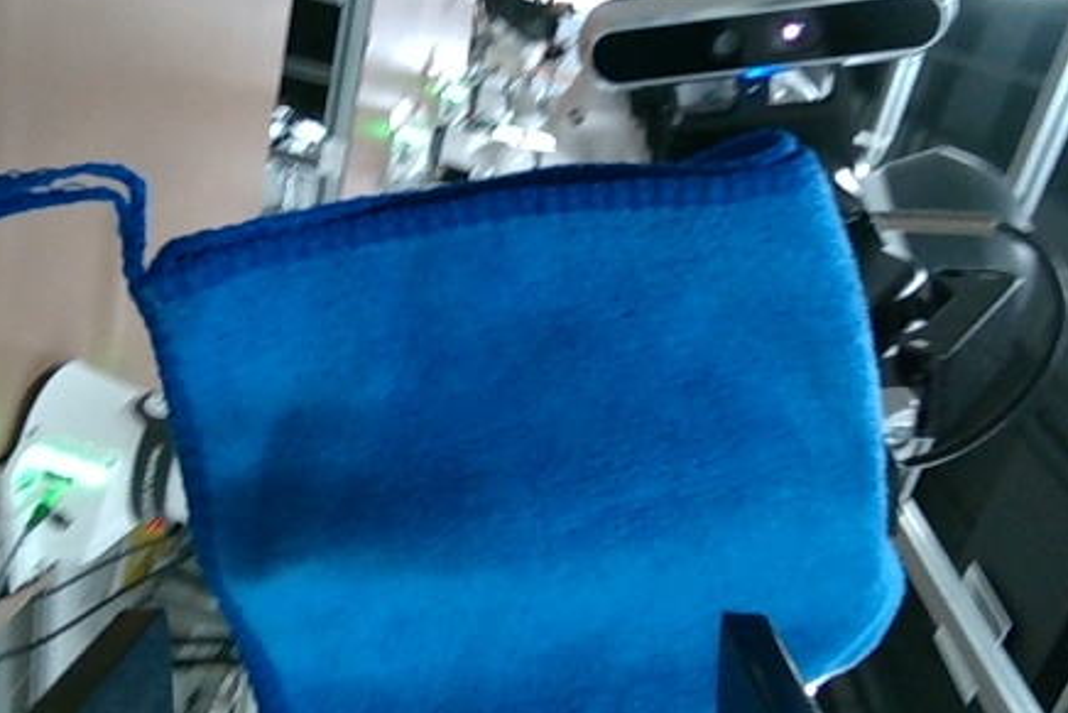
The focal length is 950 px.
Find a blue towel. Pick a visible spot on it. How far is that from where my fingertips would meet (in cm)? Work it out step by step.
Where the fingertips would meet: at (445, 671), depth ≈ 16.4 cm
Blue towel: at (510, 430), depth ≈ 17.6 cm
Ahead = object depth − fingertip depth = 17.6 − 16.4 = 1.2 cm
Right of the fingertips ≈ 1.1 cm
Down from the fingertips ≈ -4.0 cm
Total distance = √(ahead² + right² + down²) = √(1.2² + 1.1² + (-4.0)²) = 4.3 cm
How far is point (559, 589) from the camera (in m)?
0.181
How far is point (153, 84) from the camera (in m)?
1.014
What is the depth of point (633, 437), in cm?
18.0
